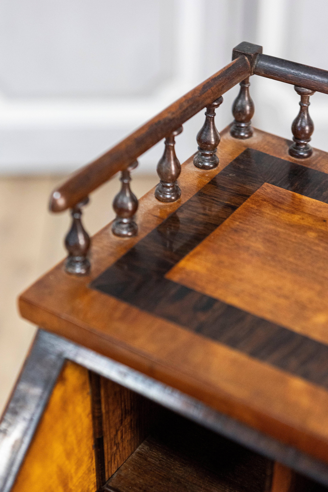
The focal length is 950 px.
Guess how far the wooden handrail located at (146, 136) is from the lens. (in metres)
Its depth is about 0.634 metres.
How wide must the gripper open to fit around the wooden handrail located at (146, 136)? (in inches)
0.6 inches wide.
